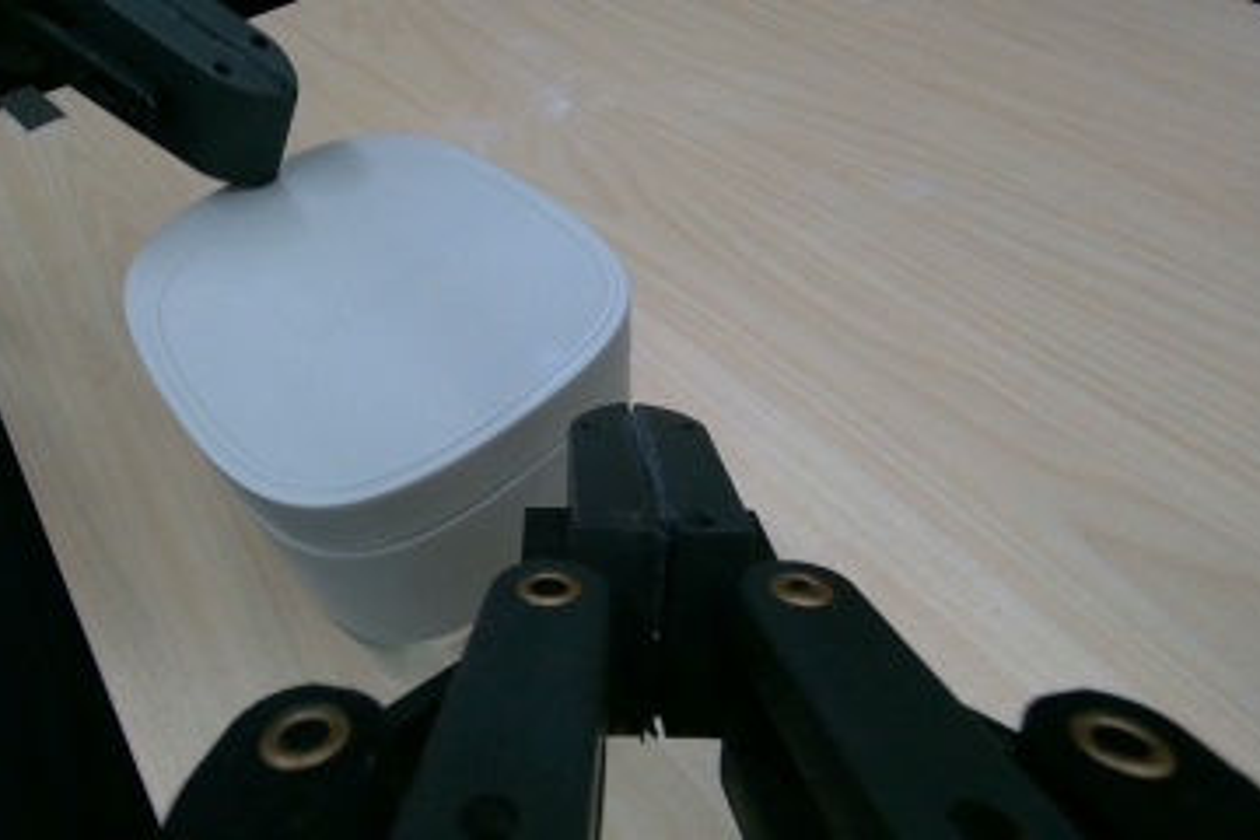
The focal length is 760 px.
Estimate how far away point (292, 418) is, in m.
0.11
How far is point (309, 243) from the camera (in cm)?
13.8
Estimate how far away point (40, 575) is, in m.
0.31
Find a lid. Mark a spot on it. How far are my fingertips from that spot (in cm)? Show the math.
Where the fingertips would meet: at (625, 463), depth ≈ 11.2 cm
Lid: at (372, 302), depth ≈ 12.7 cm
Forward = object depth - fingertip depth = 12.7 - 11.2 = 1.5 cm
Right of the fingertips ≈ -4.1 cm
Down from the fingertips ≈ -2.6 cm
Straight-line distance = √(forward² + right² + down²) = √(1.5² + (-4.1)² + (-2.6)²) = 5.1 cm
